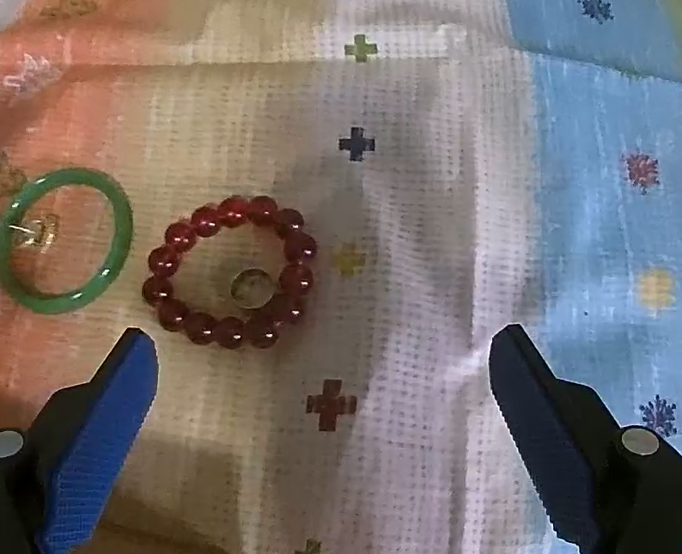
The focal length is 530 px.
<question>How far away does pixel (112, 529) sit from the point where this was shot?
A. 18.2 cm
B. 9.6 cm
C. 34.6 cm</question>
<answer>A</answer>
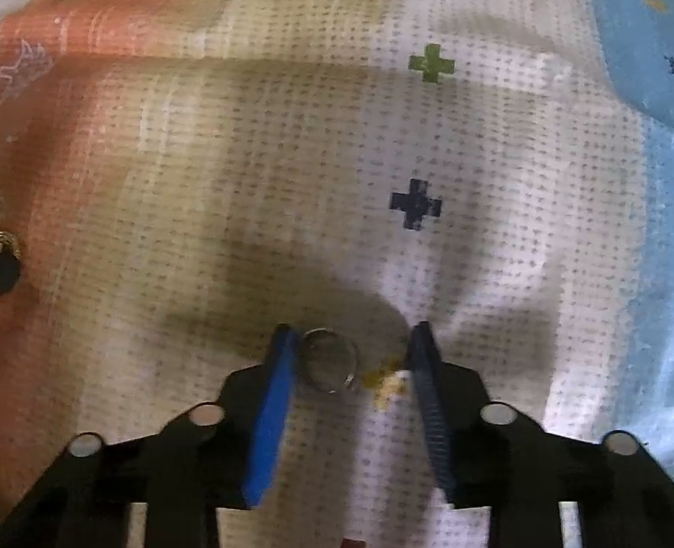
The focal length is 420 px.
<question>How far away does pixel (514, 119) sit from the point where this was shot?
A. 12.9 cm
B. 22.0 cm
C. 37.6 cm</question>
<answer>A</answer>
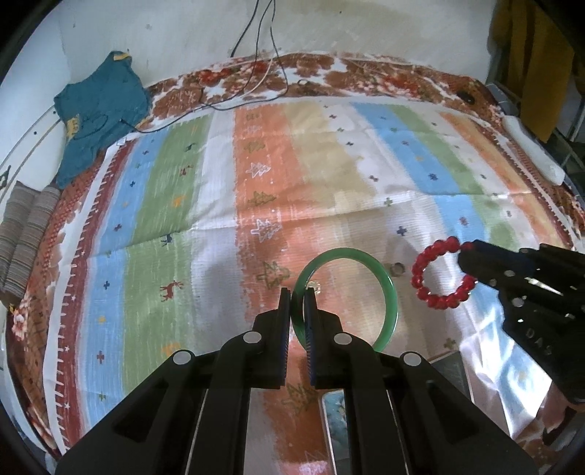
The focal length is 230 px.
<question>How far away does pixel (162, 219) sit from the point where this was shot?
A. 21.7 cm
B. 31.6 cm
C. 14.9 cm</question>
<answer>B</answer>
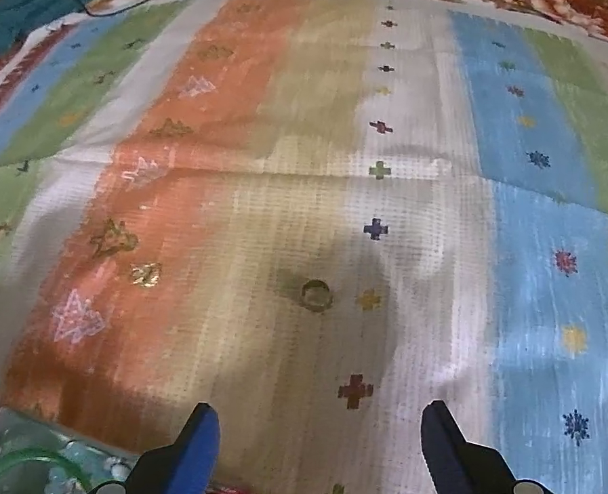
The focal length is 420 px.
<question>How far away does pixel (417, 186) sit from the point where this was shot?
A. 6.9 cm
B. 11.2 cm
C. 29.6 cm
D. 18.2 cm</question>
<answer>C</answer>
